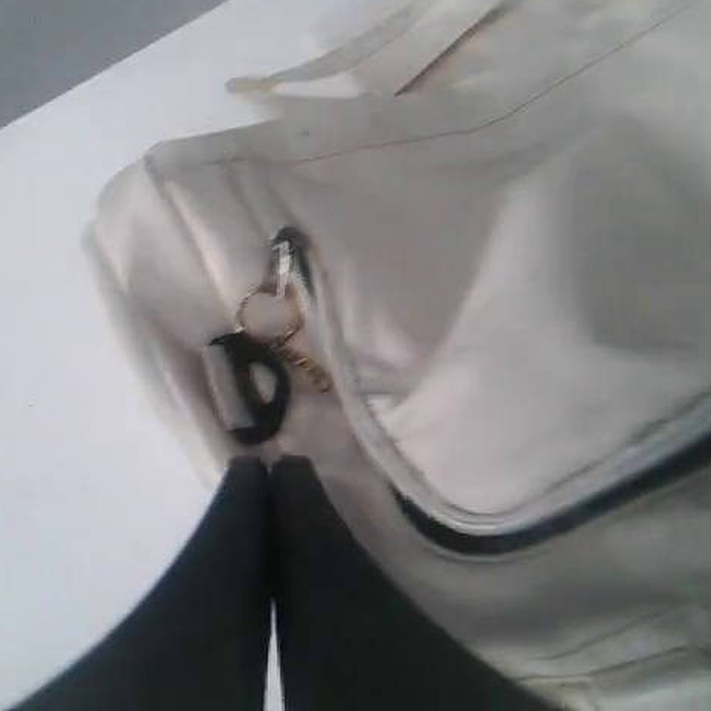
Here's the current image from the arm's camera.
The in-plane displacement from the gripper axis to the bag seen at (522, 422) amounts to 98 mm right and 67 mm down.
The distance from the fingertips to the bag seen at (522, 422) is 192 mm.
